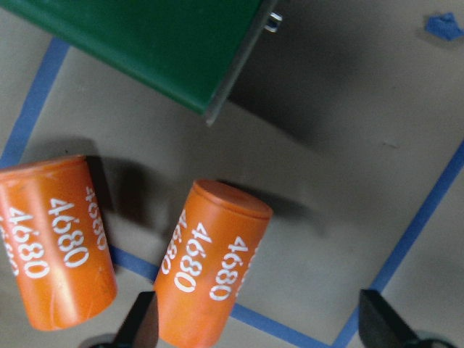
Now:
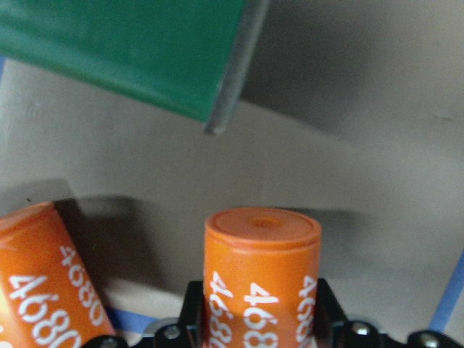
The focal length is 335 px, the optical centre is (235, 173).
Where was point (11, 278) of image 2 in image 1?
[51, 199]
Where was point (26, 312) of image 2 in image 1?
[56, 226]
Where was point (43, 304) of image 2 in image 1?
[69, 223]
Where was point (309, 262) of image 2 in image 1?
[261, 230]
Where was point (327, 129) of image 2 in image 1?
[298, 138]
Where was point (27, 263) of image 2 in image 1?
[63, 192]
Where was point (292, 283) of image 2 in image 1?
[245, 242]
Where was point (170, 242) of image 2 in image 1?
[164, 203]
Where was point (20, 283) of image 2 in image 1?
[56, 205]
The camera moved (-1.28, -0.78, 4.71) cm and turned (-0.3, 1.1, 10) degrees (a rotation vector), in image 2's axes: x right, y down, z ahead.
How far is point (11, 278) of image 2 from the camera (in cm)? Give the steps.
In image 1: (51, 199)
Lens distortion: small
Corrected for the turn = (51, 199) rotated by (0.3, -1.1, -10) degrees = (50, 230)
Shift in y = 230 − 278 = -48 px
Pixels from centre = 230 − 173 = 57 px
Depth = (focal length × move down − pixels from centre × move ahead) / shift = (335 × (-0.78) − 57 × 4.71) / (-48) = (-261.3 − 268.47) / (-48) = -529.77 / (-48) = 11.0 cm
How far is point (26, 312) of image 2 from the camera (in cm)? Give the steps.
In image 1: (56, 226)
Lens distortion: small
Corrected for the turn = (56, 226) rotated by (0.3, -1.1, -10) degrees = (60, 256)
Shift in y = 256 − 312 = -56 px
Pixels from centre = 256 − 173 = 83 px
Depth = (focal length × move down − pixels from centre × move ahead) / shift = (335 × (-0.78) − 83 × 4.71) / (-56) = (-261.3 − 390.93) / (-56) = -652.23 / (-56) = 11.6 cm
